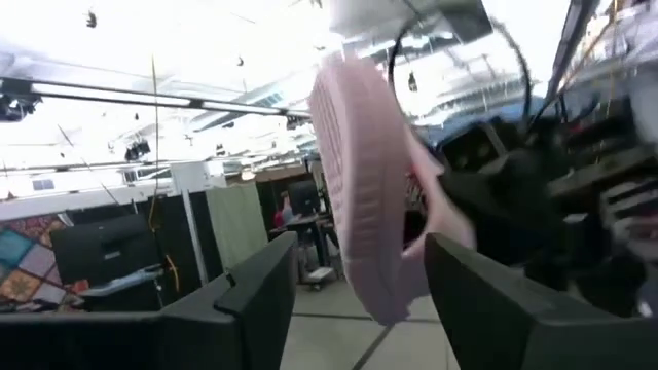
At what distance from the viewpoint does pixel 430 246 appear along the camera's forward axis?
0.324 ft

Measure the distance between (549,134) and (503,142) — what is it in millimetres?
36

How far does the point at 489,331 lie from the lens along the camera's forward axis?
0.069 m

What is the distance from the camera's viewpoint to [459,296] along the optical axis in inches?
3.23

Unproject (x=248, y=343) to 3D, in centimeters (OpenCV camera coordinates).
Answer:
(-1.5, 2.8, 6.0)

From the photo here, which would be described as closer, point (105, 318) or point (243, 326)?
point (105, 318)

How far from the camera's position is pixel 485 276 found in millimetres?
73

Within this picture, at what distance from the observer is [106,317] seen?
0.114 feet

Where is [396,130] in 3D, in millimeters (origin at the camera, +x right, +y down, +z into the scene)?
(27, -24, 139)

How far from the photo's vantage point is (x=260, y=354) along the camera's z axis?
0.220ft

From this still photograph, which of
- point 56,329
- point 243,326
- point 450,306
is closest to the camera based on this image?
point 56,329

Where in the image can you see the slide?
[359,185]

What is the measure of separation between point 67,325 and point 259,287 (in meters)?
0.036

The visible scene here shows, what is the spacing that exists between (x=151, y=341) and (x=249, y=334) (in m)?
0.028

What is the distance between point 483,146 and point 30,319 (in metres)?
0.225

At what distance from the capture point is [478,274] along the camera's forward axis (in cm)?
7.4

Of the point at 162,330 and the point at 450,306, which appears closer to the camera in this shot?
the point at 162,330

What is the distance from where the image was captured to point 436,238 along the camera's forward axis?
0.098 m
